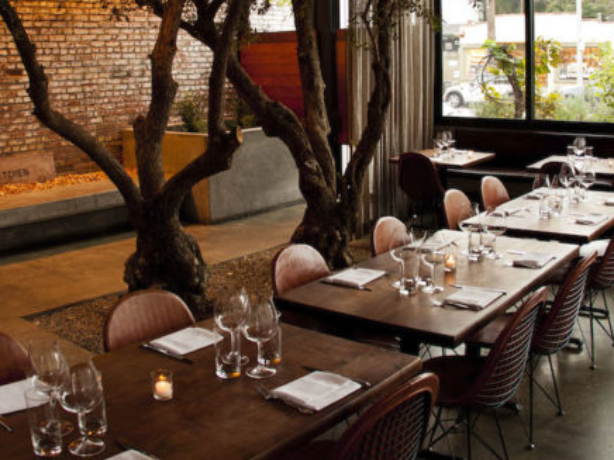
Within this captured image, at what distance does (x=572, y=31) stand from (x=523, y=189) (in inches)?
81.3

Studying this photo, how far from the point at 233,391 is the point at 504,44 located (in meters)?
7.93

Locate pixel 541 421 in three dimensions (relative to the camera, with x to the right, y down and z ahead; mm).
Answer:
(1353, 1076, 4766)

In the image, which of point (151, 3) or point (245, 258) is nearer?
point (151, 3)

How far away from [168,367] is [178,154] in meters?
6.71

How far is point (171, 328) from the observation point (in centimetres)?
403

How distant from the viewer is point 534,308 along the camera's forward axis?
387 centimetres

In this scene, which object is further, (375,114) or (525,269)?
(375,114)

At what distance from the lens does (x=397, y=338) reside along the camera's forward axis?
4.58 metres

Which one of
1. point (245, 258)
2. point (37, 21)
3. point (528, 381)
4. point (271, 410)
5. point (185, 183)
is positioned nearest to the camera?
point (271, 410)

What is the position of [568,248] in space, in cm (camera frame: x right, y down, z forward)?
(167, 10, 514)

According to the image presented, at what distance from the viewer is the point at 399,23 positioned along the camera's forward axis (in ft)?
26.9

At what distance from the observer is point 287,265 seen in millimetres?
4644

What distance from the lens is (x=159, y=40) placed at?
19.5 feet

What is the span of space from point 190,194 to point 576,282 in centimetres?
623

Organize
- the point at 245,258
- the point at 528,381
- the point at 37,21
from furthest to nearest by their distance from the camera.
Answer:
the point at 37,21
the point at 245,258
the point at 528,381

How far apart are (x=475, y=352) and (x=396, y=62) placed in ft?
18.8

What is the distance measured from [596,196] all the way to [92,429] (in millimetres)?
5513

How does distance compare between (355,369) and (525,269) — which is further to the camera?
(525,269)

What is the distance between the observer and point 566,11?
9523 millimetres

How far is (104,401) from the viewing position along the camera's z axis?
10.1 feet

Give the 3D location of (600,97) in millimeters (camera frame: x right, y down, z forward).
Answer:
(3589, -1632, 9577)

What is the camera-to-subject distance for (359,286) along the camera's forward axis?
14.8 ft
